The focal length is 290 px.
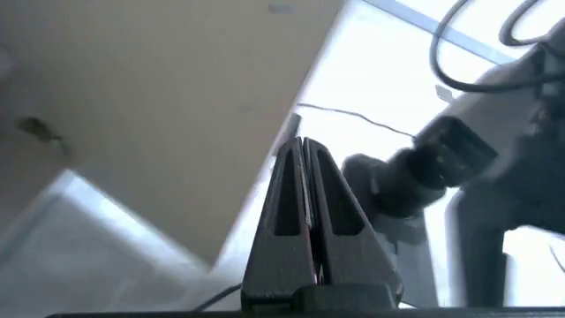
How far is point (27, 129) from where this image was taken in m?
0.551

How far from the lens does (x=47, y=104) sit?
19.08 inches

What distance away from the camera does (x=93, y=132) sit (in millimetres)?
515

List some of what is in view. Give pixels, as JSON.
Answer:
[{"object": "beige door panel", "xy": [150, 115]}]

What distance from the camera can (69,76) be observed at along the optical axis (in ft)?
1.392
